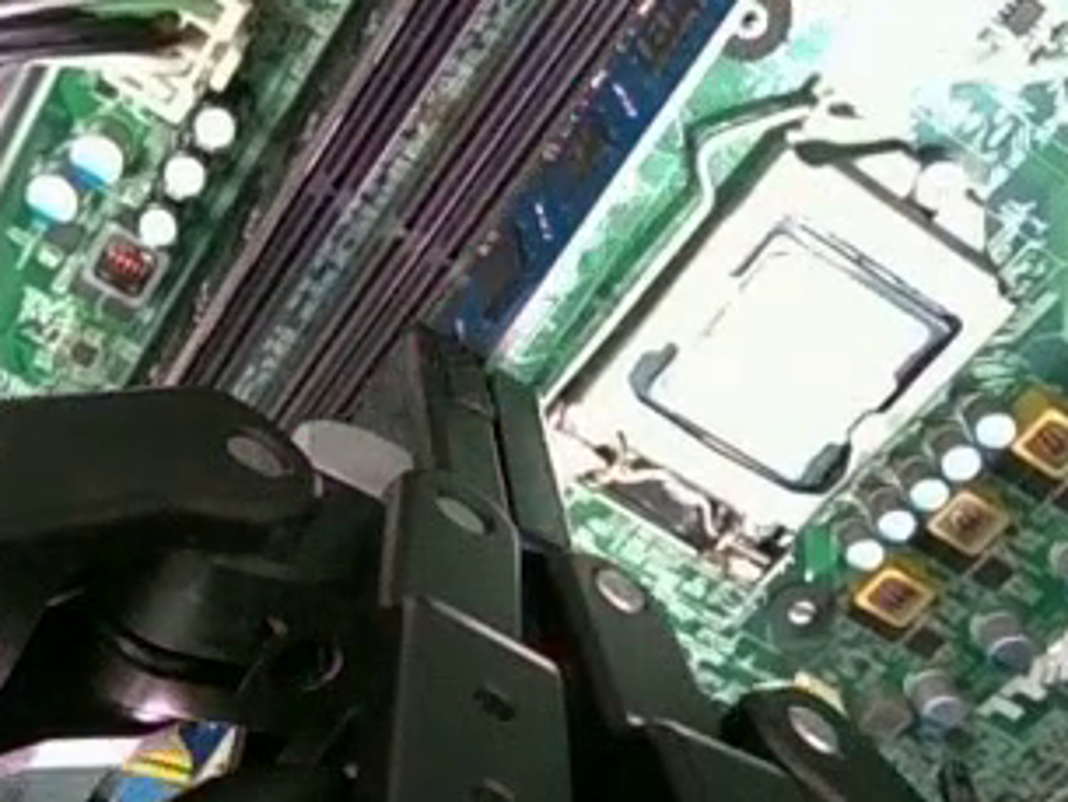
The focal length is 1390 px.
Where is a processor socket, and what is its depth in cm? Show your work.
Location: (803, 316)
Edge pixels: (685, 483), (898, 196)
Apparent size = √((898 - 685)² + (483 - 196)²) = 357 px
True size ≈ 5.5 cm
Distance = focal length × true size / apparent size = 1390 × 5.5 / 357 = 21.4 cm
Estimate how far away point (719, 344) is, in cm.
21.7
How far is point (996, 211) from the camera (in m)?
0.21
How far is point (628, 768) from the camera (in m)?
0.10
